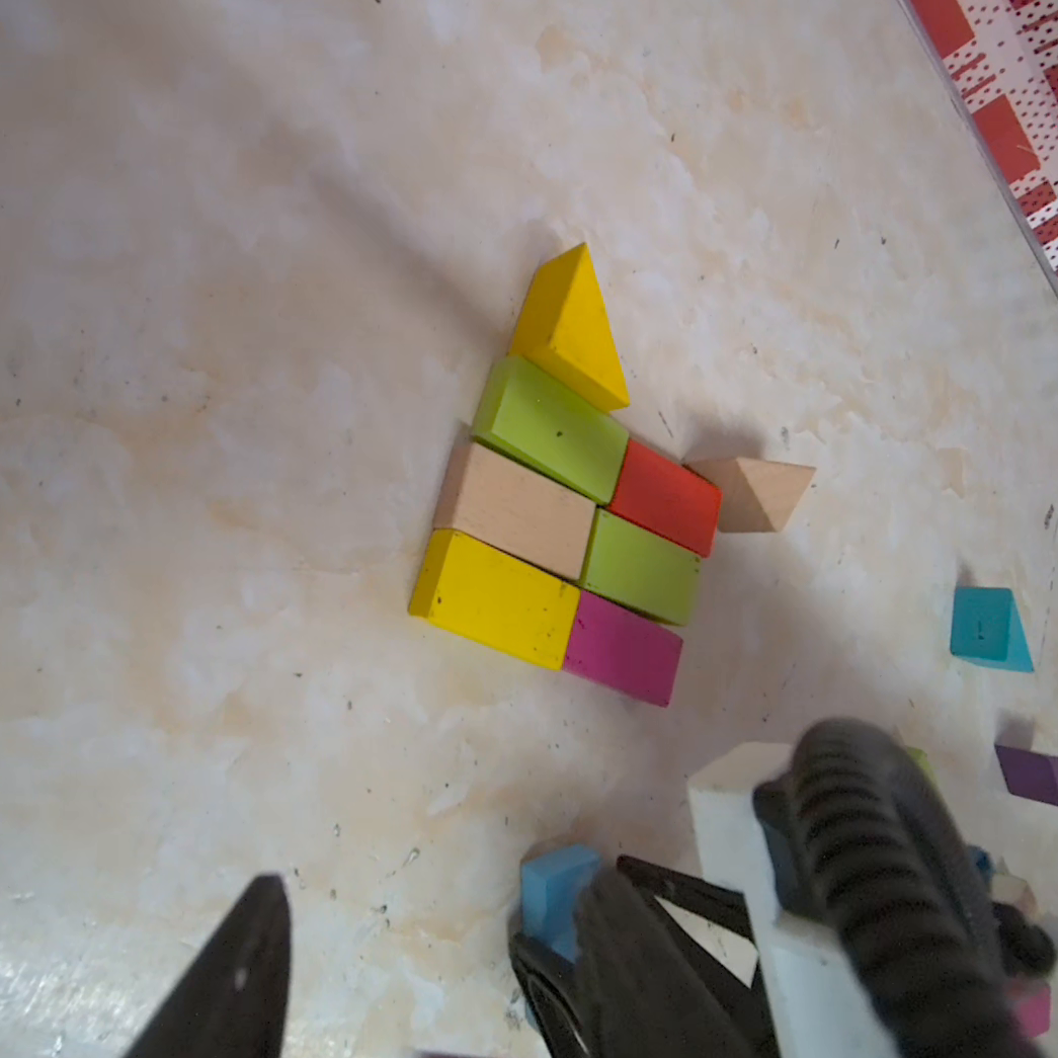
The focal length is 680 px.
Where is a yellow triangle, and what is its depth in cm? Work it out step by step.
Location: (570, 334)
Opposite edges: (508, 352), (610, 324)
Size in the image = √((610 − 508)² + (352 − 324)²) = 106 px
Real size ≈ 3.7 cm
Depth = focal length × real size / size in the image = 680 × 3.7 / 106 = 23.7 cm
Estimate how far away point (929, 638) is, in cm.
41.1
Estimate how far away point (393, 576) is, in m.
0.234
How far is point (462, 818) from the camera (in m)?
0.245
